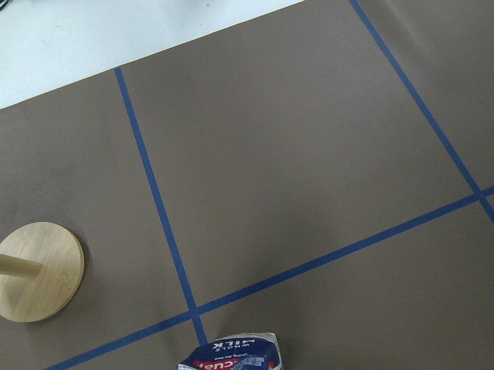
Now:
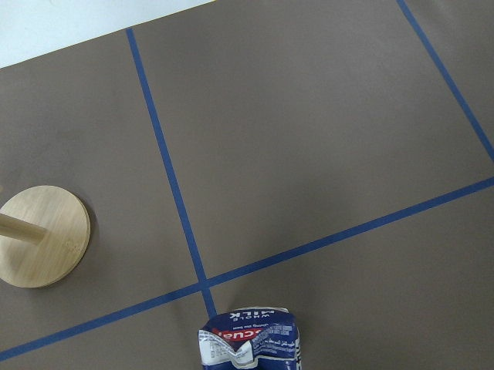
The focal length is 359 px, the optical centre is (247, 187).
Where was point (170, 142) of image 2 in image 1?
[159, 175]
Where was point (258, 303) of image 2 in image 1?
[247, 329]
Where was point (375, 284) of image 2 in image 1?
[359, 306]
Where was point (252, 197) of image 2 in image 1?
[238, 225]
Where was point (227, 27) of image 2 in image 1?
[210, 63]
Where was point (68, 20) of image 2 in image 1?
[60, 60]
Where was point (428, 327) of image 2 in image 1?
[411, 346]
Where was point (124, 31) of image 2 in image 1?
[113, 71]
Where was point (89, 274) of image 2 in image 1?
[83, 307]
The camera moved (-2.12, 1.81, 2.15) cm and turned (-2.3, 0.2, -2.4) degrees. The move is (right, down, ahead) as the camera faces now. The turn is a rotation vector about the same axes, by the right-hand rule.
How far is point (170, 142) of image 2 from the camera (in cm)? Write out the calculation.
Same point in image 1: (159, 175)
Lens distortion: small
Without the rotation = (159, 175) rotated by (2.3, -0.2, 2.4) degrees = (158, 157)
Disparity in y = 157 - 142 = 15 px
Pixels from centre = 157 - 187 = -30 px
Depth = (focal length * move down - pixels from centre * move ahead) / disparity = (359 * 1.81 - (-30) * 2.15) / 15 = (649.79 - (-64.5)) / 15 = 714.29 / 15 = 47.6 cm
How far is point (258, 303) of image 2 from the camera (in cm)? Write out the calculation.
Same point in image 1: (247, 329)
Lens distortion: small
Without the rotation = (247, 329) rotated by (2.3, -0.2, 2.4) degrees = (240, 312)
Disparity in x = 240 - 258 = -18 px
Pixels from centre = 240 - 247 = -7 px
Depth = (focal length * move right - pixels from centre * move ahead) / disparity = (359 * (-2.12) - (-7) * 2.15) / (-18) = (-761.08 - (-15.05)) / (-18) = -746.03 / (-18) = 41.4 cm
